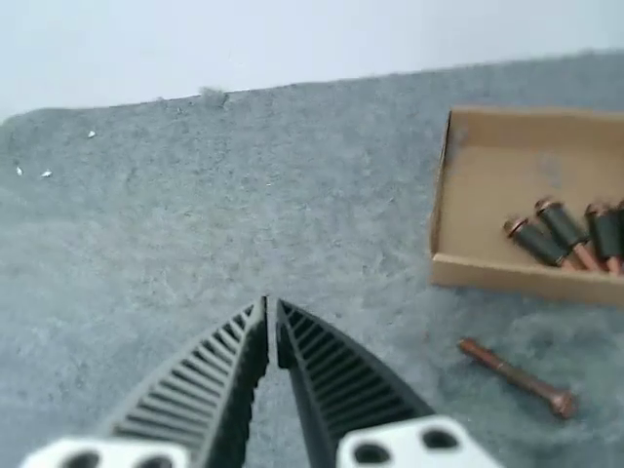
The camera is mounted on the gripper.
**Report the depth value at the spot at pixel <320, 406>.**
about 8.7 cm

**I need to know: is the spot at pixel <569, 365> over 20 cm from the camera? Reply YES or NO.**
YES

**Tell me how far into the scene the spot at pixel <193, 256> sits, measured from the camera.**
about 37.5 cm

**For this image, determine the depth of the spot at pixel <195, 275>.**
about 36.5 cm

